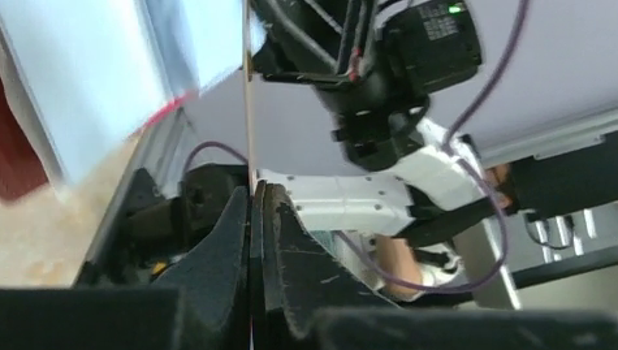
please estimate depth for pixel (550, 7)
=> 79.2 cm
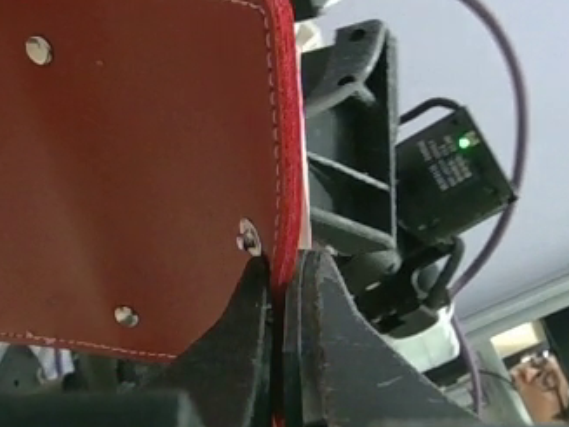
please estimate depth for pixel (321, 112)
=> 28.2 cm
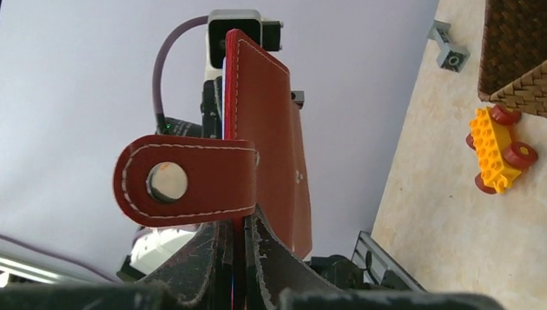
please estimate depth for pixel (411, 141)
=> 72.2 cm
